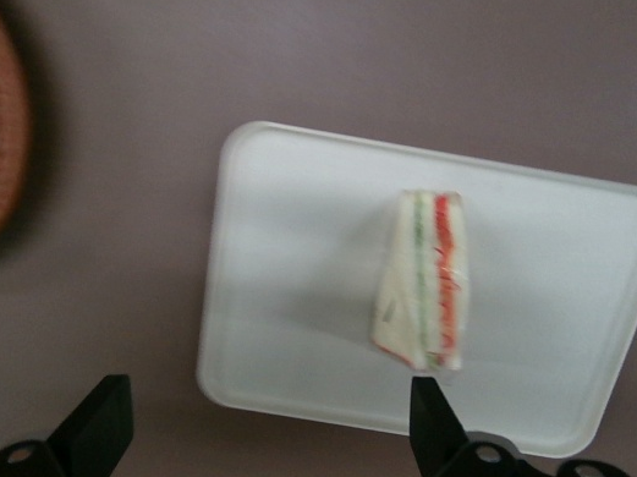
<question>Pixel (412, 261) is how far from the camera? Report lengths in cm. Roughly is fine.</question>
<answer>36 cm</answer>
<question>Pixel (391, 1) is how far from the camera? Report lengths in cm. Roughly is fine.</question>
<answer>35 cm</answer>
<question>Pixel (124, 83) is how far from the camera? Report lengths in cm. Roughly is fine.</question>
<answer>37 cm</answer>
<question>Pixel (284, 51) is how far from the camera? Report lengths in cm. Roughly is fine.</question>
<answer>37 cm</answer>
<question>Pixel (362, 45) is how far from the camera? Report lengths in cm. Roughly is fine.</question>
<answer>36 cm</answer>
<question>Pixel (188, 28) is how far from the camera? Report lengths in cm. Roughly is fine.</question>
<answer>36 cm</answer>
